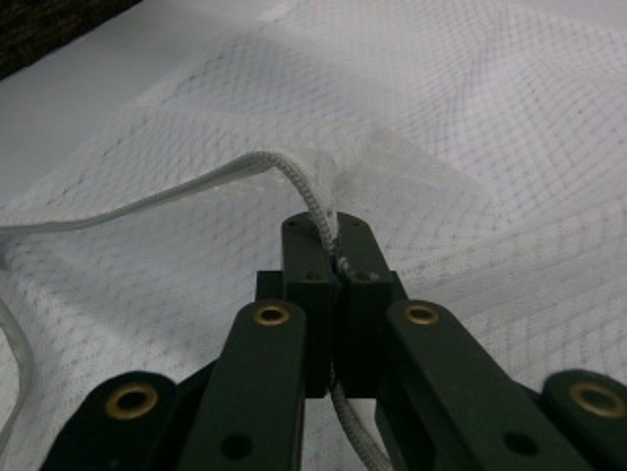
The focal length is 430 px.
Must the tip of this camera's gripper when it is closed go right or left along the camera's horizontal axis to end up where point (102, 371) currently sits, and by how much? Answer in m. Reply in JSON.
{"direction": "left", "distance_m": 0.072}

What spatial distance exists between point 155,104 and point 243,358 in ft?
0.646

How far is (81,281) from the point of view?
0.507 ft

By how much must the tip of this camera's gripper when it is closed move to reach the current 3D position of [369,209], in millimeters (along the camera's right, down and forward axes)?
(18, -17, 62)

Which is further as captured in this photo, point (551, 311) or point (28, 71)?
point (28, 71)

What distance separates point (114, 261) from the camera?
160 millimetres

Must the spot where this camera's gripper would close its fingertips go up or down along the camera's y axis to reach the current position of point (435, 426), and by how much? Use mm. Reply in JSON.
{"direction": "down", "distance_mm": 19}

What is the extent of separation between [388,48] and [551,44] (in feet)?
0.304

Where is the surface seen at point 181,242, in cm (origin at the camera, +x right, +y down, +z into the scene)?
(-5.2, 0.3, 16.6)

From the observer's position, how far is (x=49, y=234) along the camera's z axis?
0.169 m

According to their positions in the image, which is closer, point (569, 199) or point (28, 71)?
point (569, 199)

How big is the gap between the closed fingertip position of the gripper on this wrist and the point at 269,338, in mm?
48

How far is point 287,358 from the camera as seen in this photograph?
0.063 metres

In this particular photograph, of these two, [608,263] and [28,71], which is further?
[28,71]

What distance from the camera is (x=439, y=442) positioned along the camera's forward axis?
0.181 feet

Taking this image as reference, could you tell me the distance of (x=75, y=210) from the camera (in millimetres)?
179

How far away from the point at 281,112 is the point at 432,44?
4.17 inches

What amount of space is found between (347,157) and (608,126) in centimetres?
12.4

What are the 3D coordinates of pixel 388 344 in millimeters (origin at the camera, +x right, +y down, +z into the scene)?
(13, 18, 73)

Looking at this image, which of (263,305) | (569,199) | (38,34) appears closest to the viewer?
(263,305)

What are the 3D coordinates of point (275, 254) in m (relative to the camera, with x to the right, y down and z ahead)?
(-0.015, 0.007, 0.161)

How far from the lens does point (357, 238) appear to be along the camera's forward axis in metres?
0.095

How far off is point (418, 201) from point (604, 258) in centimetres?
6.8

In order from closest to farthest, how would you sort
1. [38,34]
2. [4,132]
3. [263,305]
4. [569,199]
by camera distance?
[263,305], [569,199], [4,132], [38,34]

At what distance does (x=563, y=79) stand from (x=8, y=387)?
0.280m

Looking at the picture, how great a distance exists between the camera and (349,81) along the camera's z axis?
9.12 inches

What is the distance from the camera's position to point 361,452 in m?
0.085
